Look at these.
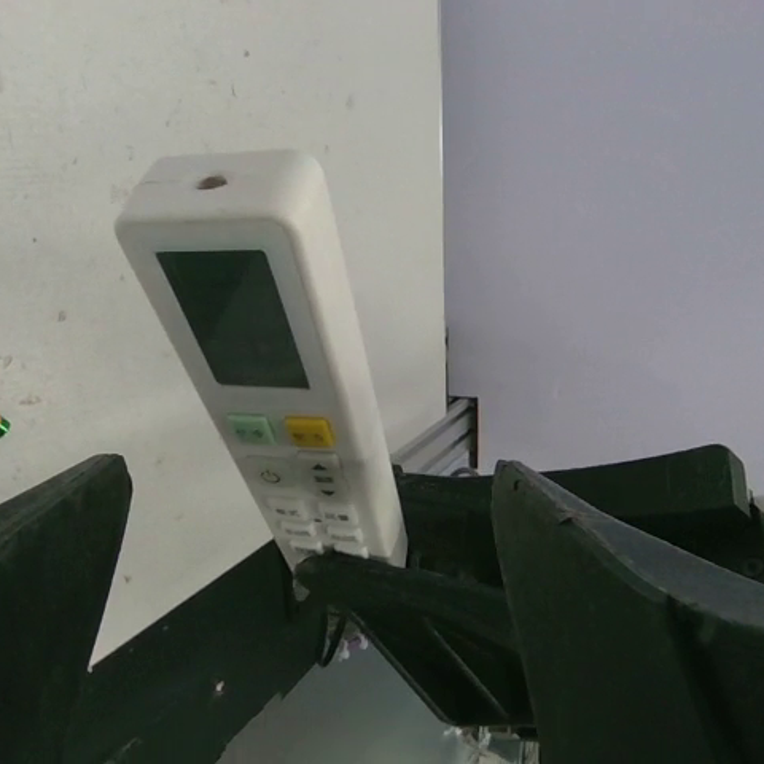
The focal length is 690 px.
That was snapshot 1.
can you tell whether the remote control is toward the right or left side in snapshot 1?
Left.
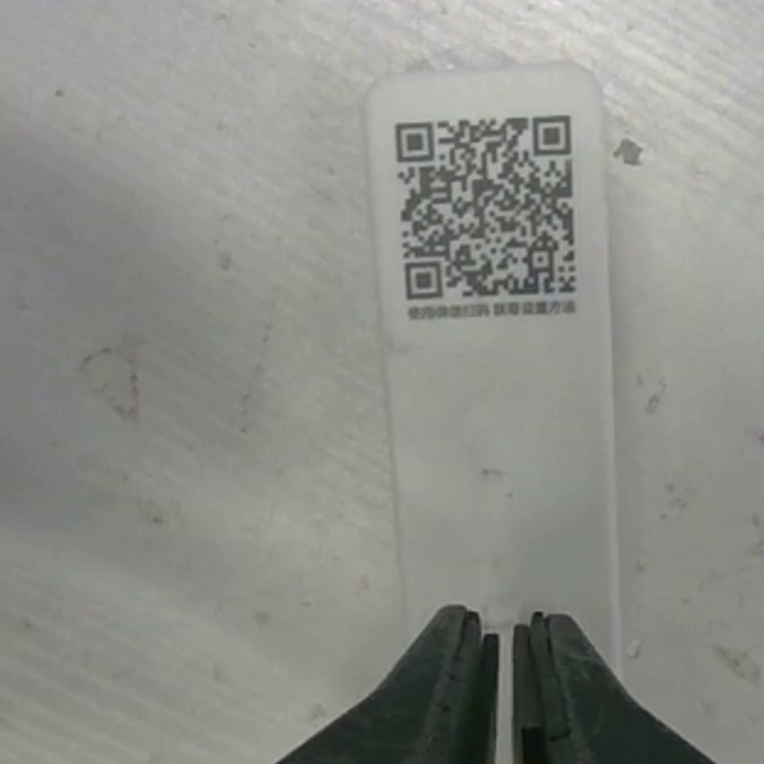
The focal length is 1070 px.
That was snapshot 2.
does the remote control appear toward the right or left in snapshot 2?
Right.
